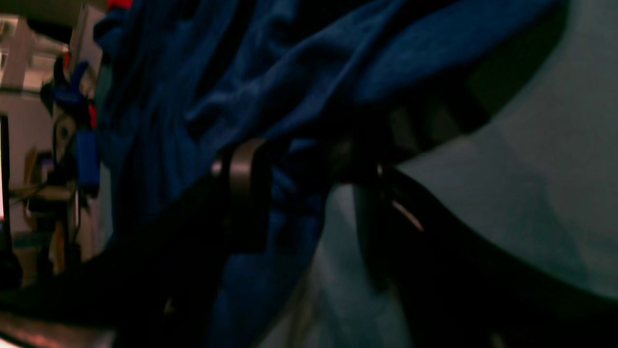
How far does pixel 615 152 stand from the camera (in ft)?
0.190
